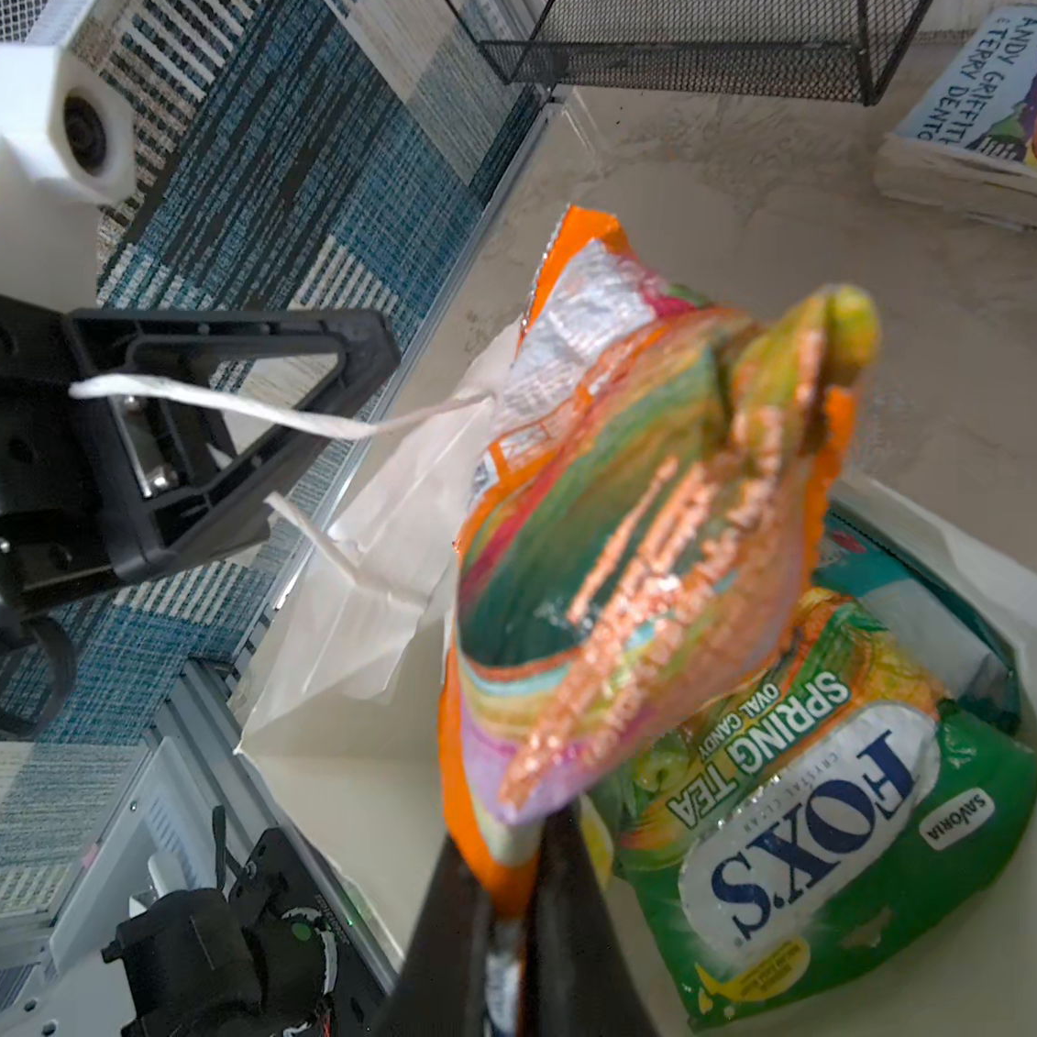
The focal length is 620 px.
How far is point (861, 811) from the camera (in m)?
0.211
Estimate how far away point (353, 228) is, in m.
0.621
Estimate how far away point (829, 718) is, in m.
0.217
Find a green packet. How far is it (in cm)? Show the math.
Pixel: (826, 810)
Edge pixels: (662, 954), (947, 694)
Size in the image = √((947 - 662)² + (954 - 694)²) = 386 px
True size ≈ 13.8 cm
Distance from the camera = focal length · true size / size in the image = 620 · 13.8 / 386 = 22.2 cm
